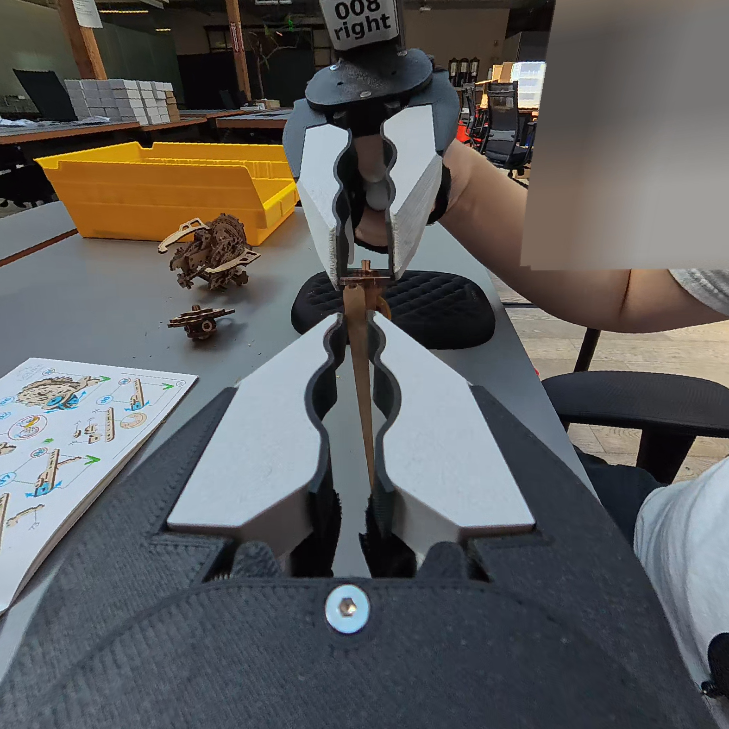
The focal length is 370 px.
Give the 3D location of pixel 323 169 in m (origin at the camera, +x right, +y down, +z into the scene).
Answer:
(-0.021, -0.098, 0.180)

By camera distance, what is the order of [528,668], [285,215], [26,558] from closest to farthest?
1. [528,668]
2. [26,558]
3. [285,215]

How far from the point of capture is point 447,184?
0.646ft

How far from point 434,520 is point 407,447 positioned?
1.6cm

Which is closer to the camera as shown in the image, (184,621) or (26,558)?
(184,621)

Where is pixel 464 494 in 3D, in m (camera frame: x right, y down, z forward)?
(0.018, 0.024, 0.071)

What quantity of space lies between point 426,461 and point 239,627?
42mm

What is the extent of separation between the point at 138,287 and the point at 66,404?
0.188 metres

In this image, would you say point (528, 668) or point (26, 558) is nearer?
point (528, 668)

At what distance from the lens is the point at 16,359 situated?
290 millimetres

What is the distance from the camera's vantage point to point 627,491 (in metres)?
0.381

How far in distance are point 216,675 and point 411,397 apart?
0.204 ft

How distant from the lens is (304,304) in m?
0.337

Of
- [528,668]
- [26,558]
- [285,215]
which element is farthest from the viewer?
[285,215]

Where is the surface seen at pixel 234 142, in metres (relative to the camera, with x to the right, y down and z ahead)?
(-1.347, -2.302, 3.700)

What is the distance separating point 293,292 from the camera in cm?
39.6

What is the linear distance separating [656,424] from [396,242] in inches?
16.62

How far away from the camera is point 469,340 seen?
311 mm

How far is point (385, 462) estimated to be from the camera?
0.076m

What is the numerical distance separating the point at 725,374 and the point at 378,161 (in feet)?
6.267

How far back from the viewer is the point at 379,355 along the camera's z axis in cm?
11.5

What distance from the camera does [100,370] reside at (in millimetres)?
280

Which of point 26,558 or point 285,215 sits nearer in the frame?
point 26,558
